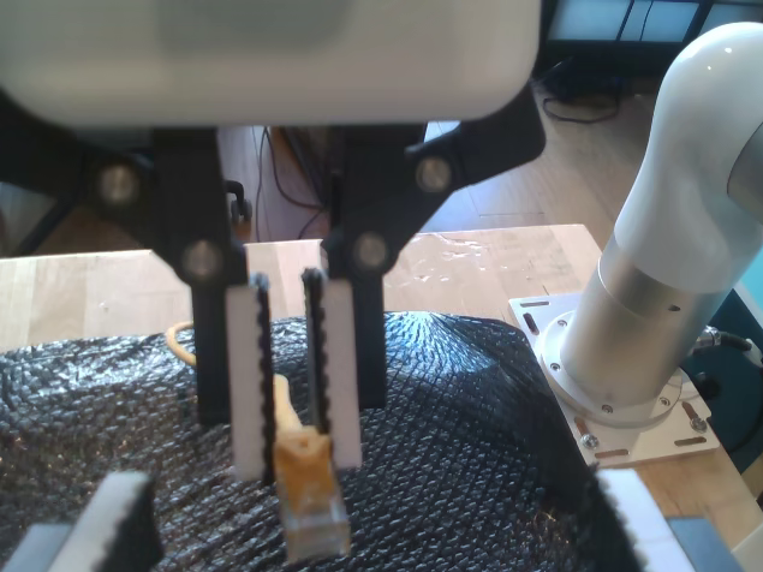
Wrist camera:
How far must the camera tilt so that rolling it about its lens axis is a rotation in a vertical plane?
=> 43 degrees
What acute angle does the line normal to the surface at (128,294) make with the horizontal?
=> 90 degrees
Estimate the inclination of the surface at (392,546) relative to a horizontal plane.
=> 6 degrees
